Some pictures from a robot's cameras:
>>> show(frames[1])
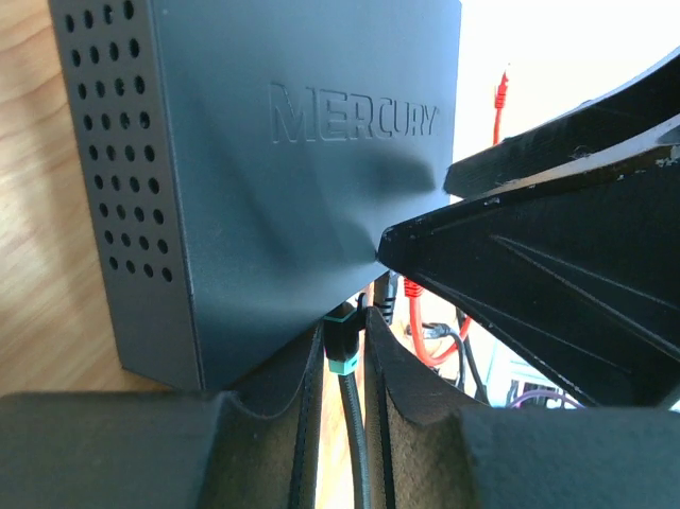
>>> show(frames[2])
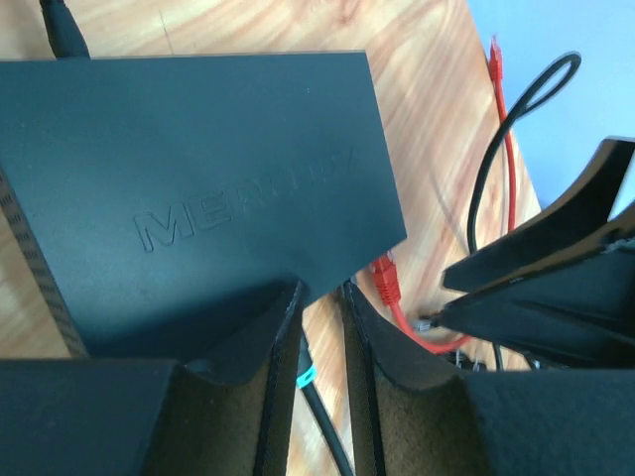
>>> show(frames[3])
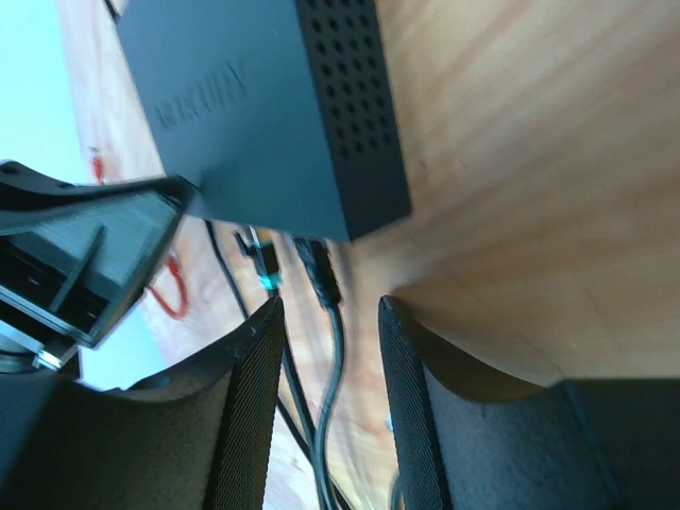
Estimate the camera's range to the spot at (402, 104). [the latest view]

4.4 inches

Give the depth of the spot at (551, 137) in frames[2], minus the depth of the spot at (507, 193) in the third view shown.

14.8 inches

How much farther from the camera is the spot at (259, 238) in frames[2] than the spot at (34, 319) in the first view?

2.8 inches

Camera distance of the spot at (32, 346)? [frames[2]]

4.4 inches

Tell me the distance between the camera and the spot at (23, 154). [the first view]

2.6 inches

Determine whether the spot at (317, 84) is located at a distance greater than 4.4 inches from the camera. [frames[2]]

yes

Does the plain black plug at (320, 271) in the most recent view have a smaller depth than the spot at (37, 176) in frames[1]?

no

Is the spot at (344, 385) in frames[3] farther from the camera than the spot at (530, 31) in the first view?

no

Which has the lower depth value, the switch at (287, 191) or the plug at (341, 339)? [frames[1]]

the switch

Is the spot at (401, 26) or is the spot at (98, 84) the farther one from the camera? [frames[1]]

the spot at (401, 26)

